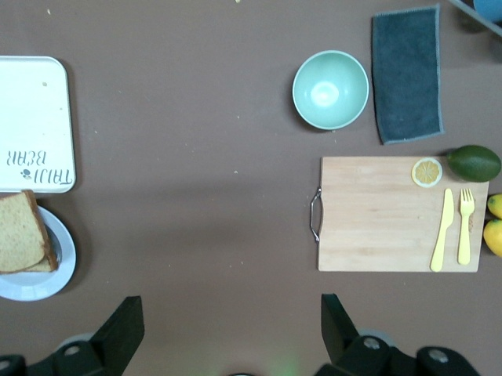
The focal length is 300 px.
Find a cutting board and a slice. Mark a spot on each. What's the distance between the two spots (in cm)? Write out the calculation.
Cutting board: pixel (380, 221), depth ≈ 61.2 cm
Slice: pixel (25, 243), depth ≈ 59.8 cm
Gap across the image ≈ 71.3 cm
Depth gap = 61.2 - 59.8 = 1.4 cm
Straight-line distance = √(gap across the image² + depth gap²) = √(71.3² + 1.4²) = 71.3 cm
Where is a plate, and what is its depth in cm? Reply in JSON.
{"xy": [25, 286], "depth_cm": 64.2}
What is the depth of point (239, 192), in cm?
61.6
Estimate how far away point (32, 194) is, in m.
0.59
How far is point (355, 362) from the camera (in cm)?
9.3
